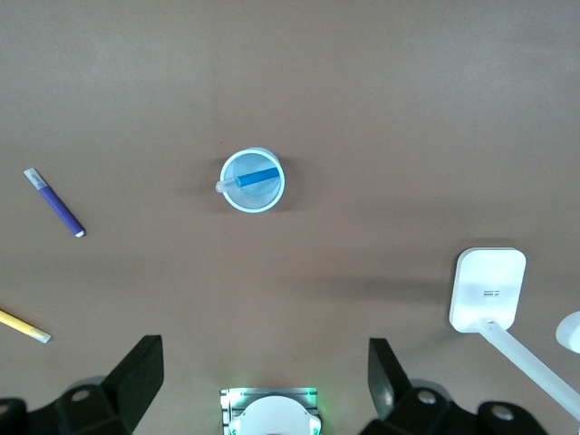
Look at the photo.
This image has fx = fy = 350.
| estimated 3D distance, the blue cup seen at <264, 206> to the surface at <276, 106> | 167 millimetres. |
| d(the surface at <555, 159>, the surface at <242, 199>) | 533 millimetres. |
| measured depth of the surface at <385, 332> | 679 millimetres. |
